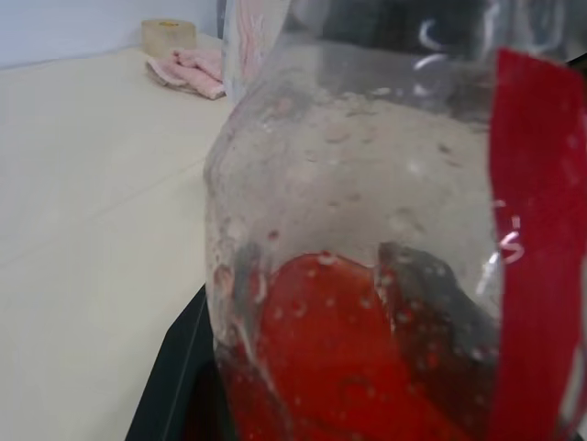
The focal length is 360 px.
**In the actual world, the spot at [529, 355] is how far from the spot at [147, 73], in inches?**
I get 25.3 inches.

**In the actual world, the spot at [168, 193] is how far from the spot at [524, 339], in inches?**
I get 12.4 inches.

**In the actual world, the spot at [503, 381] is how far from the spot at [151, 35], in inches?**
I get 28.8 inches.

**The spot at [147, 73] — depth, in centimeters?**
Depth: 58.4 centimeters.

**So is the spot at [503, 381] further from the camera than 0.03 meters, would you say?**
yes

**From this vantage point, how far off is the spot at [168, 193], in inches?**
13.5 inches or so.

